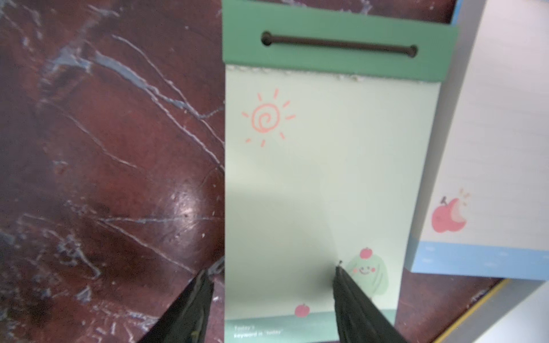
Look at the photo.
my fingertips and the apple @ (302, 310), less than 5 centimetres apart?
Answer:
yes
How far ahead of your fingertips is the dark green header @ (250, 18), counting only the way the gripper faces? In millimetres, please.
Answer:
Roughly 20 millimetres ahead of the tips.
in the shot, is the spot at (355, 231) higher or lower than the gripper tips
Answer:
The spot at (355, 231) is higher in the shot.
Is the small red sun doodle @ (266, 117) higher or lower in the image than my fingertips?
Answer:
The small red sun doodle @ (266, 117) is higher in the image.
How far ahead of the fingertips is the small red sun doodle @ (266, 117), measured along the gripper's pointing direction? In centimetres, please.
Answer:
Approx. 1.5 centimetres.
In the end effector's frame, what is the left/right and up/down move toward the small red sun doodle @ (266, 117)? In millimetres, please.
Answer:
Go 2 millimetres left and 70 millimetres up.
